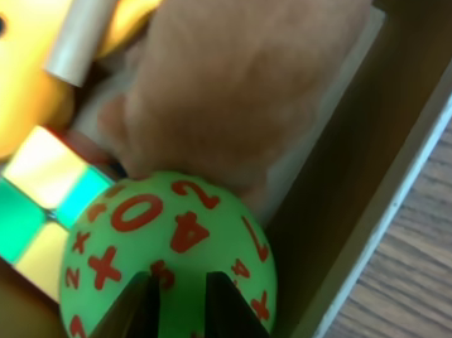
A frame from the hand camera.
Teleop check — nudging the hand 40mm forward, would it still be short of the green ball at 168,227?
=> no
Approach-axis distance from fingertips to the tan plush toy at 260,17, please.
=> 4.5cm or so.
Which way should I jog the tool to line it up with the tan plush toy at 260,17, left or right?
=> I'm going with right.
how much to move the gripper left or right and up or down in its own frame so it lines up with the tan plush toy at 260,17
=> Move 2.4cm to the right and 5.7cm up.
